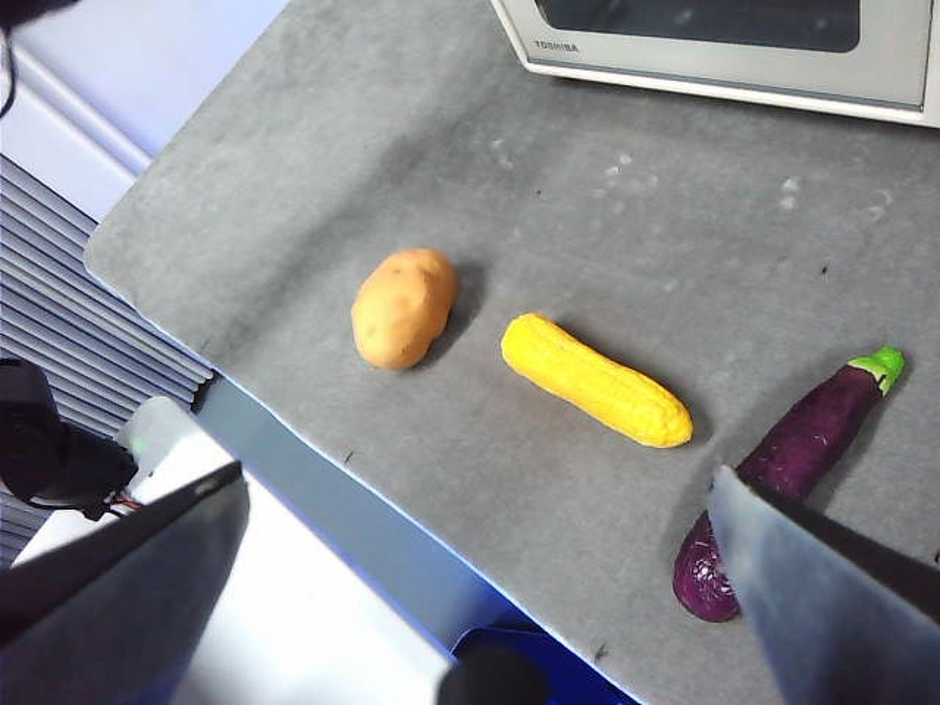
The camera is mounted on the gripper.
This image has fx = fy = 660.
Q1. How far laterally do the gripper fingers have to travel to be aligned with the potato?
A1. Maybe 5.1cm to the left.

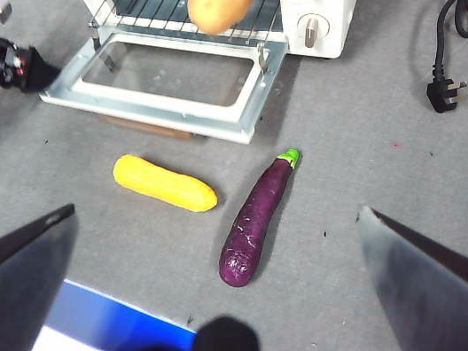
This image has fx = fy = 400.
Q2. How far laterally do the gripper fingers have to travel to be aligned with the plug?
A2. Maybe 25.2cm to the right.

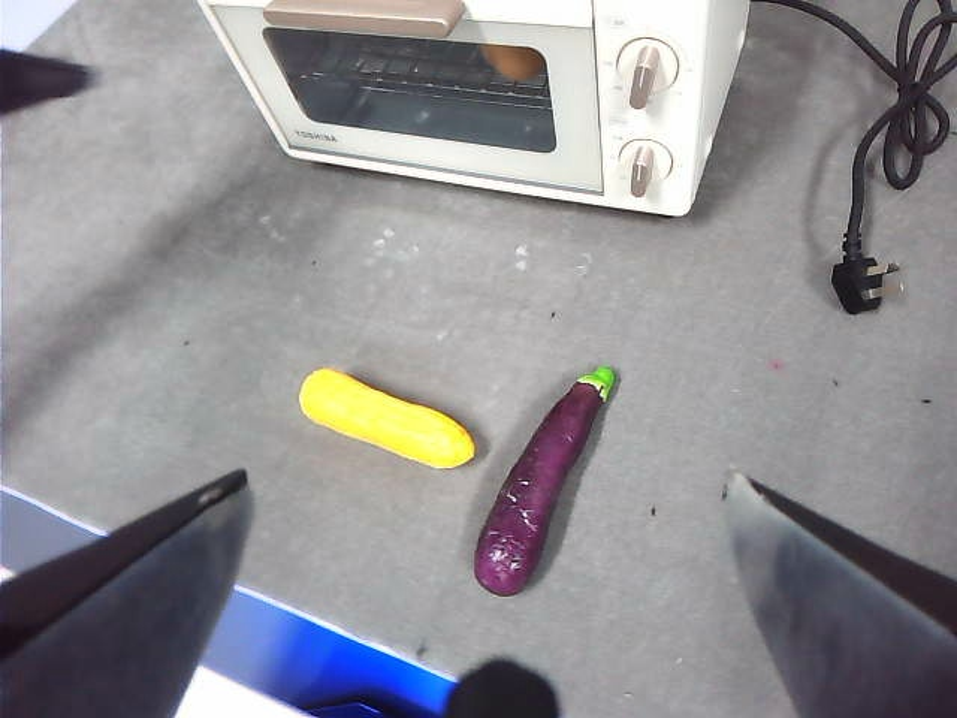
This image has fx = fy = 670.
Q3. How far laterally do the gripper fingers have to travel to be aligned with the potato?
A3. Maybe 1.5cm to the right.

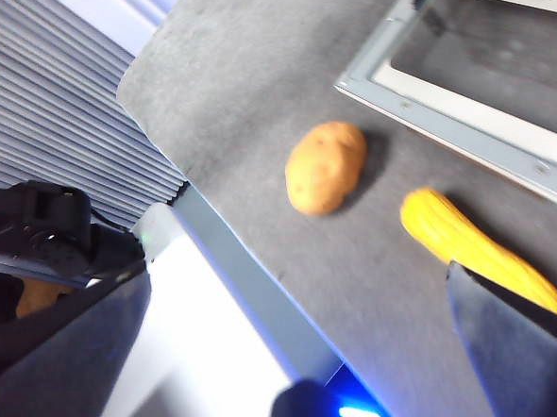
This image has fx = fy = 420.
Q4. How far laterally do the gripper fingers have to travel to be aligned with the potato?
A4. Maybe 2.3cm to the right.

